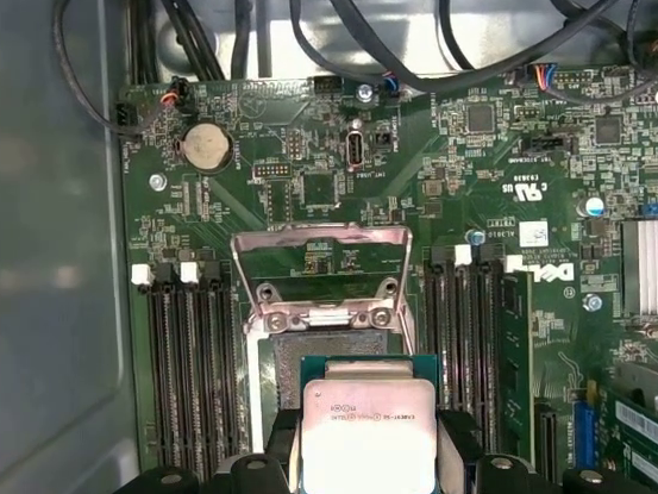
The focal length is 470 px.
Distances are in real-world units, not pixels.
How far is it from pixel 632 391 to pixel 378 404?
108 mm

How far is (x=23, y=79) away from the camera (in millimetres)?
153

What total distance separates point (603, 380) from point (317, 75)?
19.2 cm

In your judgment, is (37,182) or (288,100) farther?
(288,100)

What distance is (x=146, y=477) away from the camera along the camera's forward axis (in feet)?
0.348

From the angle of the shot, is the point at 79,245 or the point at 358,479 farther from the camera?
the point at 79,245

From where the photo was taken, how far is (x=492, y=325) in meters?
0.211

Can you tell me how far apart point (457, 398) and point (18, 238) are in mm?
183

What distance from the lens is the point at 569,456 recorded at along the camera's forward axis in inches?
8.50

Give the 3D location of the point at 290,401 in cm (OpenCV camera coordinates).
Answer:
(-1.7, 7.0, 21.4)

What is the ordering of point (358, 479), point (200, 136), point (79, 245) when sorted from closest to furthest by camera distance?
point (358, 479) < point (79, 245) < point (200, 136)

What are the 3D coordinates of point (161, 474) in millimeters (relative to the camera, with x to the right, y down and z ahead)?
(-38, 52, 107)

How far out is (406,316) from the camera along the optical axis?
0.214 meters

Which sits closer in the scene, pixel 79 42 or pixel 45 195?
pixel 45 195

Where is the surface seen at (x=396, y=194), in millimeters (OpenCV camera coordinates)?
(31, -24, 213)

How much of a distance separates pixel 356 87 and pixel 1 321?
0.161 m

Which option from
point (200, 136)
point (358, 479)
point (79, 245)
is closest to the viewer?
point (358, 479)

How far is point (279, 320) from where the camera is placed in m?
0.210

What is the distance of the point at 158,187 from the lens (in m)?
0.214

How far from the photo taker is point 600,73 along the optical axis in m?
0.210

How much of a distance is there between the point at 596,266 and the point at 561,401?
6.5 centimetres

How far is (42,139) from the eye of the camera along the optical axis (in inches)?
6.36

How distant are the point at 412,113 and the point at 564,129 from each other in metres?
0.069
